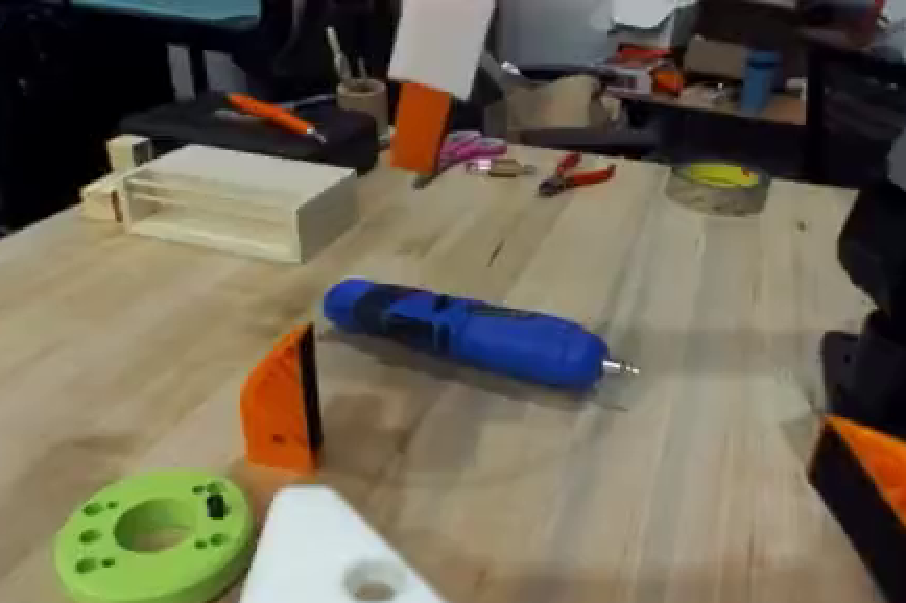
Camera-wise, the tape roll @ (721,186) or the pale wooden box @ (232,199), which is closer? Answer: the pale wooden box
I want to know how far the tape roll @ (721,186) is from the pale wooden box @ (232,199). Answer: 0.488 meters
